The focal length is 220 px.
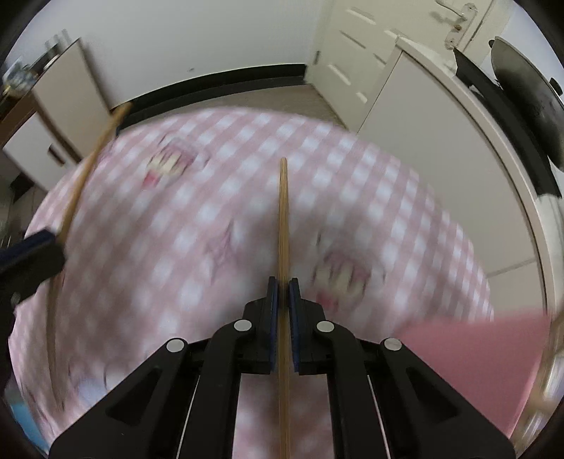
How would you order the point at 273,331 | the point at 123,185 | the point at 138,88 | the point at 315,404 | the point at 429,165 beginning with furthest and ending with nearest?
the point at 138,88 → the point at 429,165 → the point at 123,185 → the point at 315,404 → the point at 273,331

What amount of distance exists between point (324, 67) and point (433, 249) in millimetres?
1402

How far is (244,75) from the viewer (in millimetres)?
1159

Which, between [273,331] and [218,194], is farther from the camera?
[218,194]

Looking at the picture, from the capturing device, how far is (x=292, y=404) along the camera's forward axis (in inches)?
3.88

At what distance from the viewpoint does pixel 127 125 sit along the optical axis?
1.010 meters

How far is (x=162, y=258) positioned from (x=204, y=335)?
0.053m

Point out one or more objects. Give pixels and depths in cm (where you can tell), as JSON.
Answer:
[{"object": "pink mat", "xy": [476, 357]}, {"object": "lighter wooden chopstick", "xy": [283, 219], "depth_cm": 13.1}]

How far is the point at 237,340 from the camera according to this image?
71mm

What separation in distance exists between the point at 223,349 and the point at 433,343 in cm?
15.1

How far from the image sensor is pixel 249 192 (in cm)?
14.2

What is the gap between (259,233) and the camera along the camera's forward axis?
13.3 cm

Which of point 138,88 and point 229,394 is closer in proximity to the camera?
point 229,394

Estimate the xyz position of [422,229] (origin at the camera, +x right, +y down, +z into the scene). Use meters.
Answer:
(0.114, -0.001, 0.149)

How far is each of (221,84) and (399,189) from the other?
145.1 cm

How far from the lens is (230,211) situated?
0.136m

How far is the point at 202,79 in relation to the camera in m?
1.073

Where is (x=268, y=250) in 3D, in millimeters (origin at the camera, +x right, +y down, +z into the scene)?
(-7, 12, 130)
